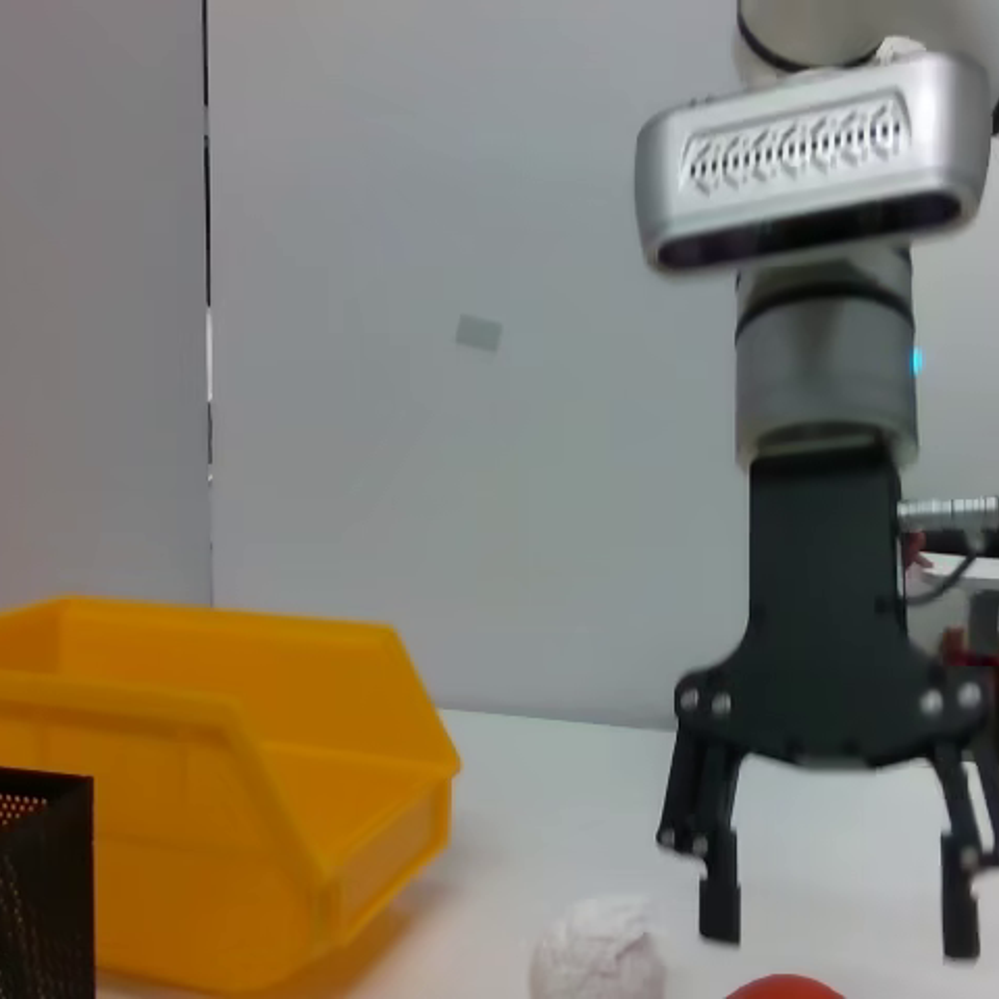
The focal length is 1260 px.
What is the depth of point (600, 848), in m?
0.64
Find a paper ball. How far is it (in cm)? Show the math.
Location: (602, 960)
Endpoints: (535, 946), (658, 946)
Apparent span = 658 - 535 = 123 px
Real span ≈ 4.7 cm
Depth = focal length * real span / apparent span = 1260 * 4.7 / 123 = 48.1 cm
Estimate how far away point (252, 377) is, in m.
0.89
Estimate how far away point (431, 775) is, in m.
0.55
